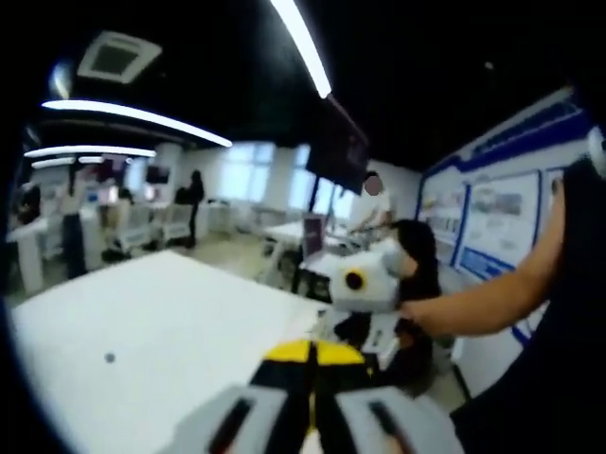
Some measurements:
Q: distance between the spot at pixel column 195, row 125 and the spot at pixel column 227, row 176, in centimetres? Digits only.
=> 164.9
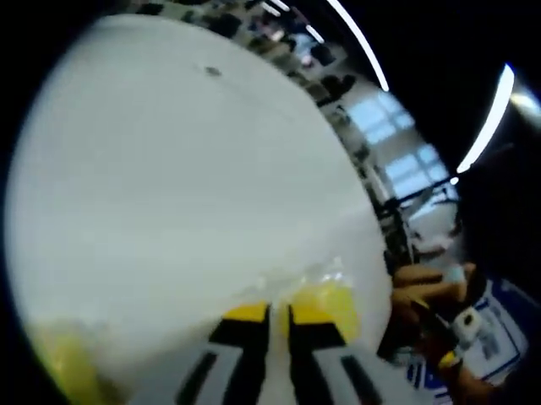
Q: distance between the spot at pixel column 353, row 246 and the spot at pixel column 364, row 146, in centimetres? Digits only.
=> 442.4
